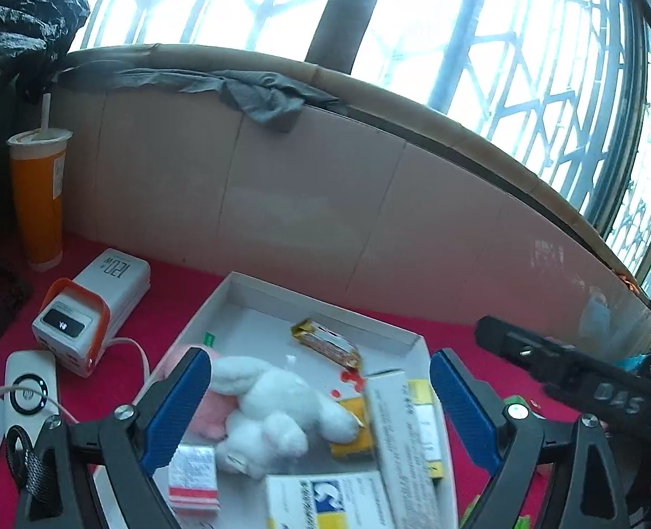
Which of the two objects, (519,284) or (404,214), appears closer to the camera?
(404,214)

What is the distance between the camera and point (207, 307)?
0.272 m

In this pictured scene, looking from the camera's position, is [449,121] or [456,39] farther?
[456,39]

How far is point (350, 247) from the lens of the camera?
0.392m

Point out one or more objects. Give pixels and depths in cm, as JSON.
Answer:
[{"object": "white tray", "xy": [323, 310], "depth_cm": 34.6}, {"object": "red cloth", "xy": [173, 291], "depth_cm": 32.2}, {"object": "tiled wall", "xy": [323, 216], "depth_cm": 36.6}]

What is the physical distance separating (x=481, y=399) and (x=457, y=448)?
25.9 centimetres

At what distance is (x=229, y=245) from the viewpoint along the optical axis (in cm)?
36.8

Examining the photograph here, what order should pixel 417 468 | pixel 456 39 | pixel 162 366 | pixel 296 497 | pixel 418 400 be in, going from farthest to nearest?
pixel 456 39, pixel 418 400, pixel 162 366, pixel 417 468, pixel 296 497

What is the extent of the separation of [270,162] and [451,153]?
0.261 m

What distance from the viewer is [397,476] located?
0.155 meters

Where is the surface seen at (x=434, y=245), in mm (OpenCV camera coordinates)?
(161, -29, 407)

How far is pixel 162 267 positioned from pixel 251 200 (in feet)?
0.511

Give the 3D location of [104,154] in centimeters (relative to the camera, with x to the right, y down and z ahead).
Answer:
(-28.9, -14.7, 27.7)

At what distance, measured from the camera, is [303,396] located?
0.661ft

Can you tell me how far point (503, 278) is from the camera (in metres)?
0.461

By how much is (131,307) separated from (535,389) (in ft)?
2.034

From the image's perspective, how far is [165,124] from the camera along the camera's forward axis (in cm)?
27.8

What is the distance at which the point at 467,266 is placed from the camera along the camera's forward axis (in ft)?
1.426
